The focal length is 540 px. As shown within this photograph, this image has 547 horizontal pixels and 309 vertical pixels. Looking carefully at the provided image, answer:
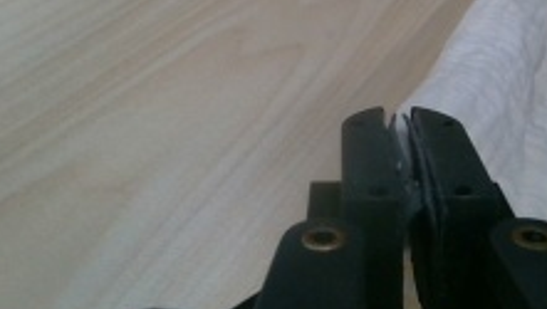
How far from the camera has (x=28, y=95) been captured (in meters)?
0.176

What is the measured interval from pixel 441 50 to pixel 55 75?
14.1cm

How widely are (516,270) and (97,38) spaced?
16.5 centimetres

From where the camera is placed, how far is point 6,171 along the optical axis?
162 mm

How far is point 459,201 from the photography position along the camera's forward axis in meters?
0.073

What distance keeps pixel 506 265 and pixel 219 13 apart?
16.4cm

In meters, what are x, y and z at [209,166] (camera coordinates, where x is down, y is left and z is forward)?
(0.004, 0.019, 0.171)

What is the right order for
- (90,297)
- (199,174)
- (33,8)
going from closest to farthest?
(90,297) → (199,174) → (33,8)

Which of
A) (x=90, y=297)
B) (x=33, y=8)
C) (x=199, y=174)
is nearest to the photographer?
(x=90, y=297)

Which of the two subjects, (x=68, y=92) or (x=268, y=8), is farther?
(x=268, y=8)

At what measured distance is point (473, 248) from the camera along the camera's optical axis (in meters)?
0.074

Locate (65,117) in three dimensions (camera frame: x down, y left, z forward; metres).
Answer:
(-0.012, 0.062, 0.173)

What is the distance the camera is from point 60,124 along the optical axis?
0.172 metres

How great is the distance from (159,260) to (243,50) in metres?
0.082

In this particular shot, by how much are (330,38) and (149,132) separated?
78 millimetres

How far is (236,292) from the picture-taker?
0.153m

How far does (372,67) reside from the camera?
202 mm

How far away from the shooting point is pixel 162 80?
0.608ft

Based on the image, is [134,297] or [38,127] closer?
[134,297]

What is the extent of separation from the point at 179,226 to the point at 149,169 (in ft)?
0.068

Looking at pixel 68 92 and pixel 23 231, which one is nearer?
pixel 23 231

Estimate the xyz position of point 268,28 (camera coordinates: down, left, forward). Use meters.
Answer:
(-0.048, 0.001, 0.205)

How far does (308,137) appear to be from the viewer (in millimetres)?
182
